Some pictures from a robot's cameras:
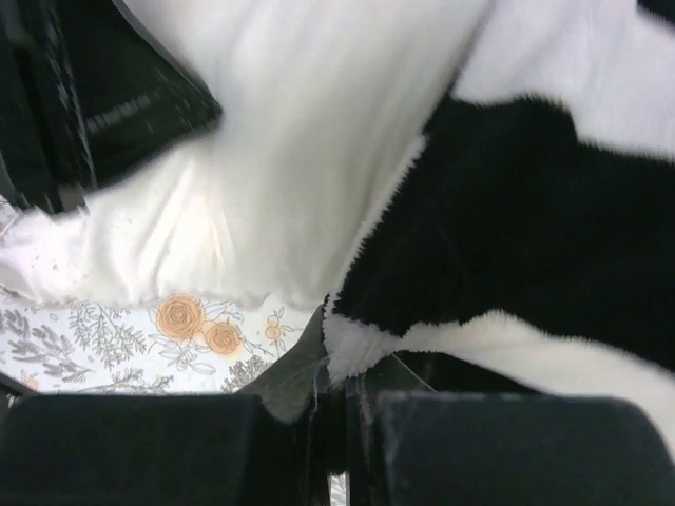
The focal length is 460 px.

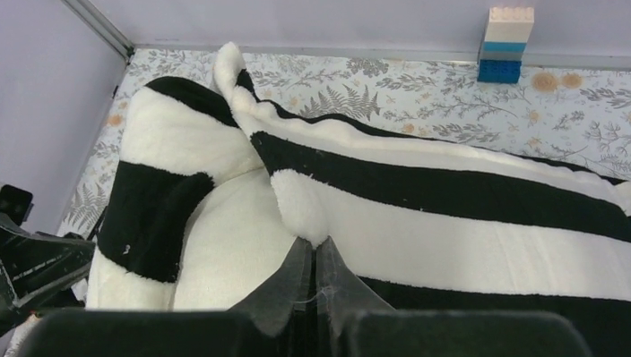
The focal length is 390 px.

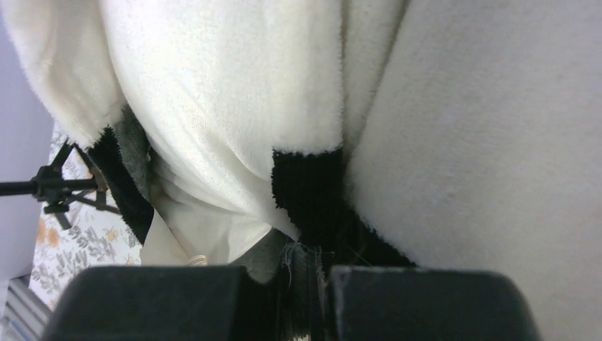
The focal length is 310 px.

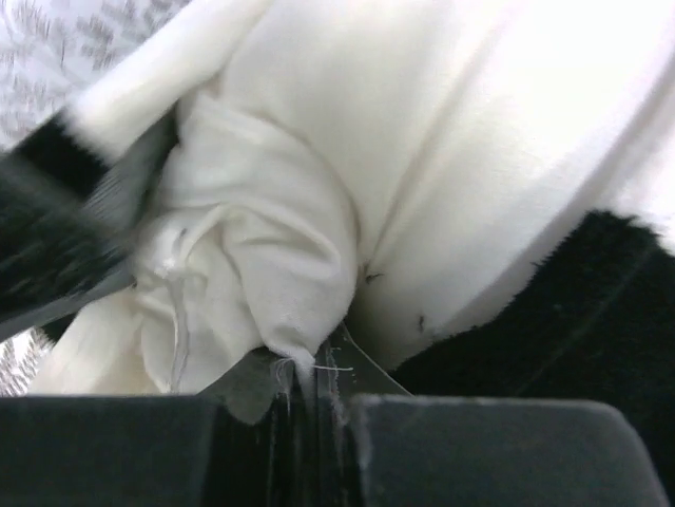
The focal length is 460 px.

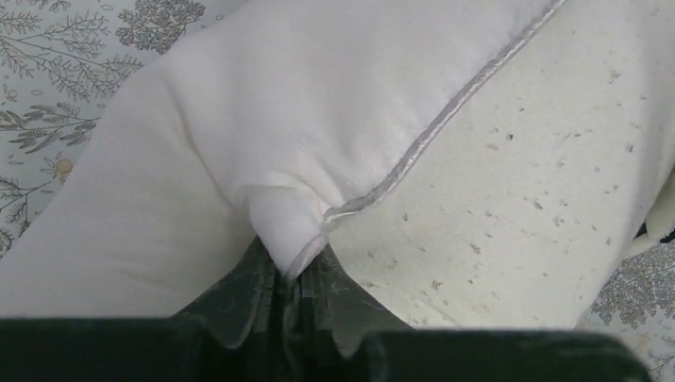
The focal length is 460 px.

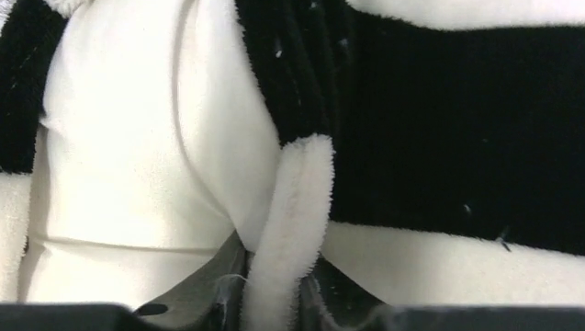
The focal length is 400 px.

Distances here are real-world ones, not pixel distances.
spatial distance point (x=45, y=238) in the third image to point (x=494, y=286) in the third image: 587 mm
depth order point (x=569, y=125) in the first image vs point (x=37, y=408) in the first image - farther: point (x=569, y=125) in the first image
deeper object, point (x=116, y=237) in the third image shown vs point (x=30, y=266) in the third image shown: point (x=30, y=266) in the third image shown
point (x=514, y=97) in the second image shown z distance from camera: 653 mm
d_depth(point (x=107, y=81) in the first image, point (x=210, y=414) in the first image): 119 mm
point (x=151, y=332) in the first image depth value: 386 mm
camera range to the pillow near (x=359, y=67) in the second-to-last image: 130 mm
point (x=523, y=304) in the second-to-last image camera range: 163 mm
